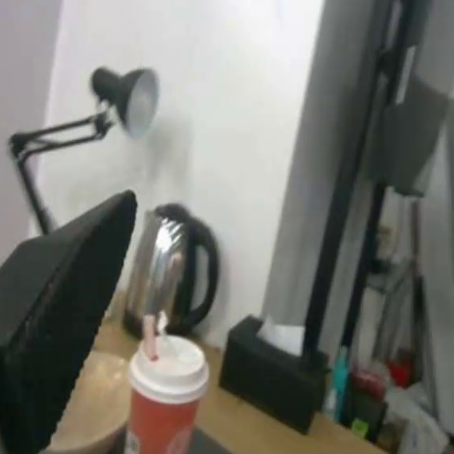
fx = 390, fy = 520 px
<question>So how far away from us is the cup lid located at 172,379 in this picture? A rough figure will do.</question>
<answer>By my estimate, the cup lid located at 172,379 is 41 cm from the camera.</answer>
<question>The cup lid located at 172,379 from the bowl located at 94,417, distance? A rough figure will do.</question>
<answer>In the real scene, the cup lid located at 172,379 and the bowl located at 94,417 are separated by 27 cm, point to point.</answer>
<question>Figure out the length of the cup lid located at 172,379. A rough figure will do.</question>
<answer>The real-world length of the cup lid located at 172,379 comes to approximately 8 cm.</answer>
